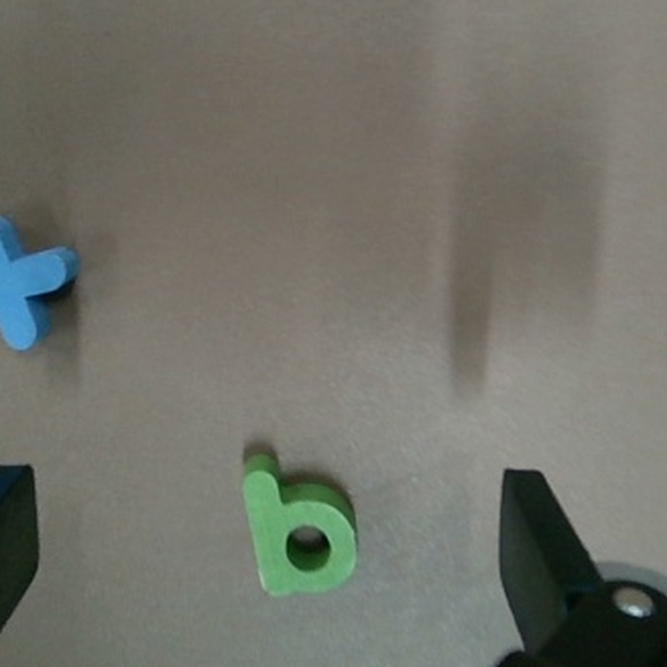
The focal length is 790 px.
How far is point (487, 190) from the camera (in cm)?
17.4
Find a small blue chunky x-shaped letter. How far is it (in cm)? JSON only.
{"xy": [7, 279], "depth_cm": 17.4}
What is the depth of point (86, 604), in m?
0.20
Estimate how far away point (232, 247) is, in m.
0.18
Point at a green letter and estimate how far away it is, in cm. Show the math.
Pixel: (281, 509)
Opposite edges: (250, 530), (352, 513)
Size in pixels = sqrt((352 - 250)**2 + (530 - 513)**2) = 103 px
Actual size ~ 2.4 cm
Distance = focal length * actual size / size in pixels = 790 * 2.4 / 103 = 18.4 cm
